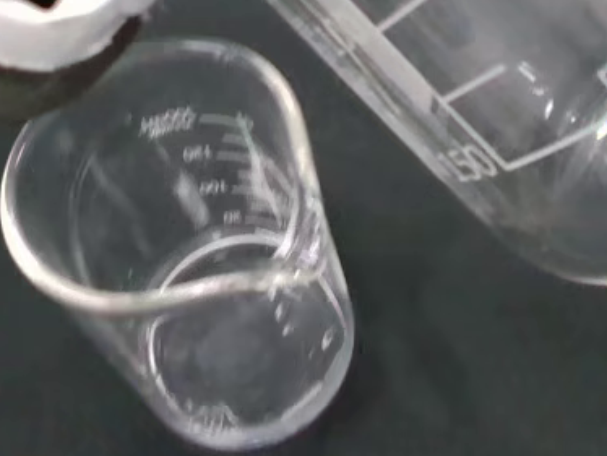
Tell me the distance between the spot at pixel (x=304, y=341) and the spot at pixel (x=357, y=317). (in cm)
2.0 centimeters
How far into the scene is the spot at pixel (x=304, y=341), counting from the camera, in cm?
28.5 centimeters
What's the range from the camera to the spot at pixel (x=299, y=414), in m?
0.282 meters
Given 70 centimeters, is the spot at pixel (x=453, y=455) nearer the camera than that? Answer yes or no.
yes
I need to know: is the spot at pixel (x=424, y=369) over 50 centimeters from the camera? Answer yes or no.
no
